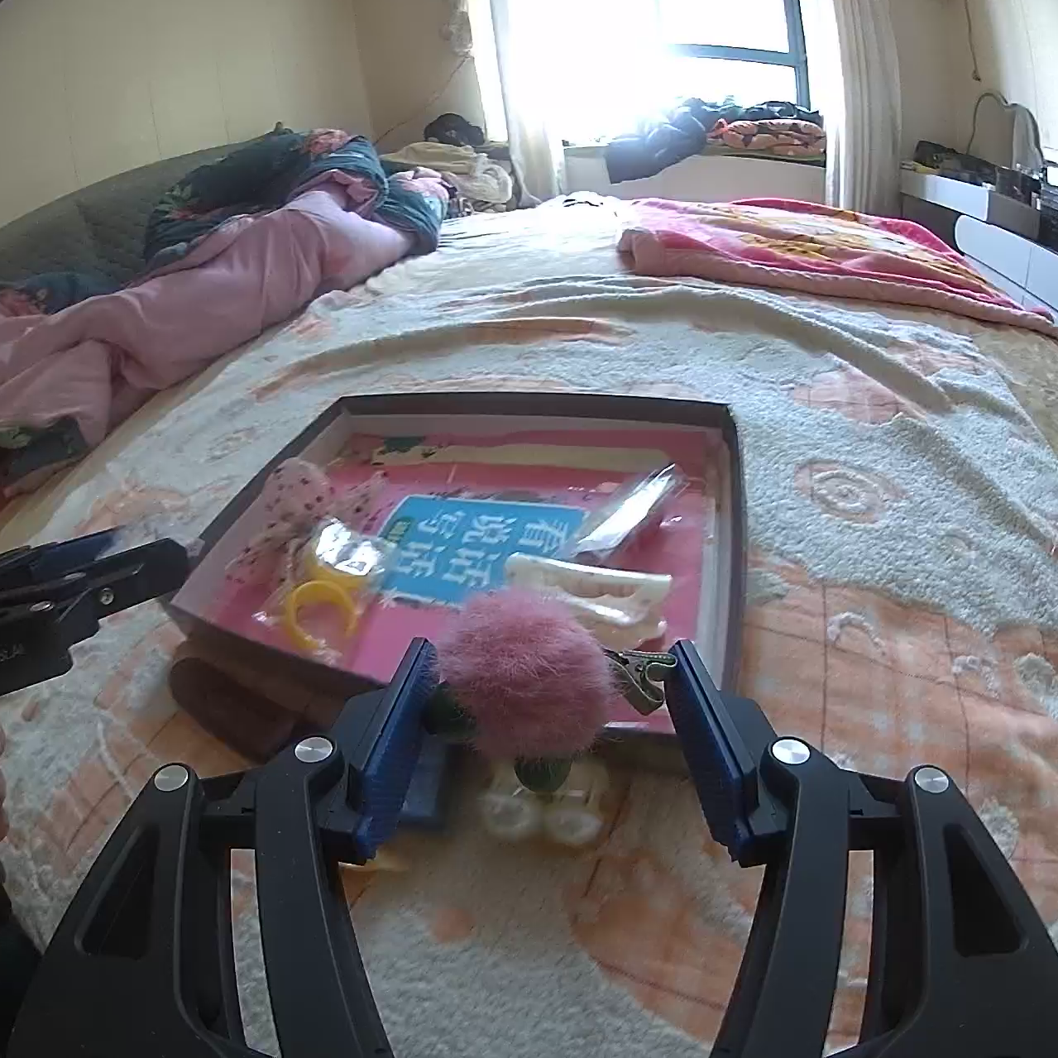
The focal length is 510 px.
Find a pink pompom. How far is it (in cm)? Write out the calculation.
Location: (530, 675)
Opposite edges: (461, 706), (596, 640)
Span in pixels = √((596 − 461)² + (706 − 640)²) = 150 px
True span ≈ 2.9 cm
Distance = focal length × true span / span in pixels = 510 × 2.9 / 150 = 9.9 cm
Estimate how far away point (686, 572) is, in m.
0.253
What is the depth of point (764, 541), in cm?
26.3
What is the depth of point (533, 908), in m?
0.141
